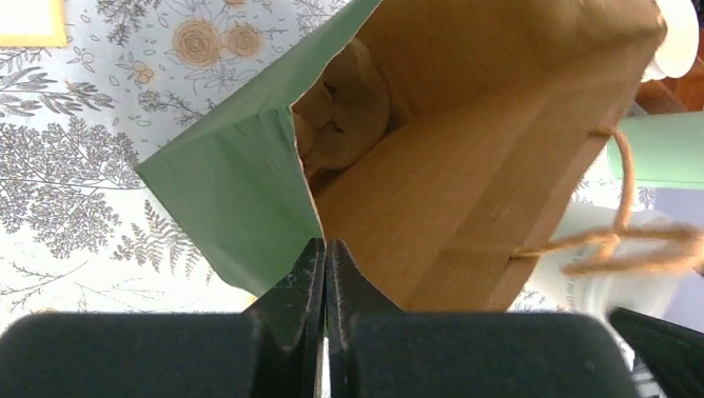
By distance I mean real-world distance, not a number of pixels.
distance from pixel (153, 289) to pixel (138, 304) ... 1.6 cm
more distant of pixel (653, 326) / pixel (241, 11) ... pixel (241, 11)
depth margin pixel (701, 222) over pixel (153, 289) ... 37.8 cm
Euclidean pixel (241, 11)–pixel (701, 222) ... 78.3 cm
pixel (168, 33) depth from viewpoint ... 36.2 cm
pixel (168, 33) distance from pixel (360, 124) ... 17.7 cm
pixel (360, 124) distance to camera ... 35.6 cm
